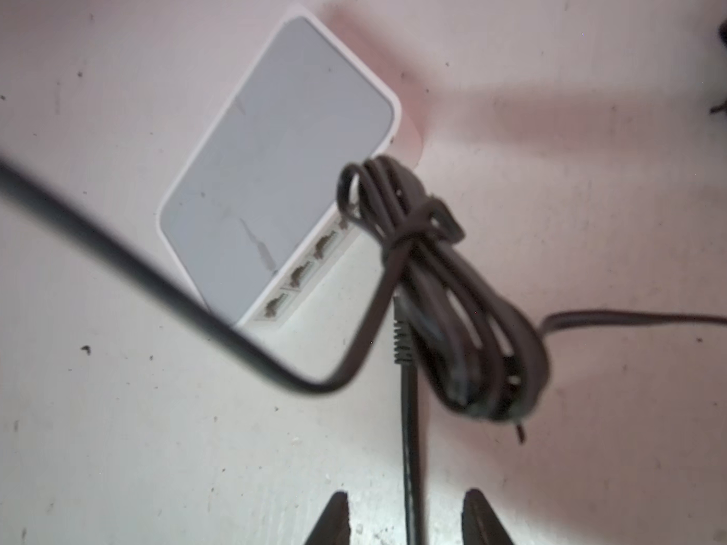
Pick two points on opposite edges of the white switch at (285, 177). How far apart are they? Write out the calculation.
Physical span ≈ 10.2 cm
Endpoints: (202, 300), (363, 63)
Apparent span = √((363 − 202)² + (300 − 63)²) = 287 px
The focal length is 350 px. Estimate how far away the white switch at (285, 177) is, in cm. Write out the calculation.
Distance = focal length × physical span ÷ apparent span = 350 × 10.2 ÷ 287 = 12.4 cm
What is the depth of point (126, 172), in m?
0.20
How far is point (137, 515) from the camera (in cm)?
18.1
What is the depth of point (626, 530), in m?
0.10
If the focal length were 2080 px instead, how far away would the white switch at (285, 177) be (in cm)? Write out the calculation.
Distance = focal length × physical span ÷ apparent span = 2080 × 10.2 ÷ 287 = 73.9 cm
